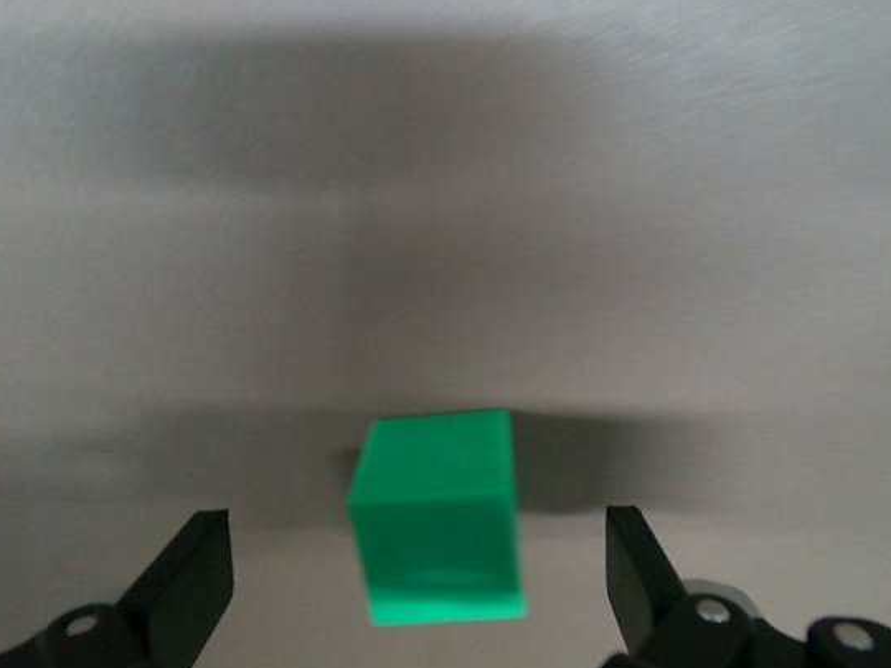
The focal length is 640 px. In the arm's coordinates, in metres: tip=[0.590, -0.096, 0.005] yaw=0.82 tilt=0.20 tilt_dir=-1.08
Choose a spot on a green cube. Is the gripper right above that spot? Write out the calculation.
Green cube: pixel (436, 520)
Spot straight below the gripper: (419, 518)
Offset right in the picture ≈ 0.007 m
Offset up in the picture ≈ 0.017 m
Picture right, in the arm's axes = (cos(yaw), sin(yaw)) = (cos(0.82), sin(0.82)) = (0.682, 0.731)
Picture up, in the arm's axes = (-sin(yaw), cos(yaw)) = (-0.731, 0.682)
Move = offset right × picture right + offset up × picture up = 0.007 × (0.682, 0.731) + 0.017 × (-0.731, 0.682) = (-0.008, 0.017) m
Target = tip + move = (0.590, -0.096) + (-0.008, 0.017) = (0.582, -0.079) m
Distance to move = √((-0.008)² + 0.017²) = 0.019 m
Lined up (within 0.02 m)? 0.019 < 0.02, so yes
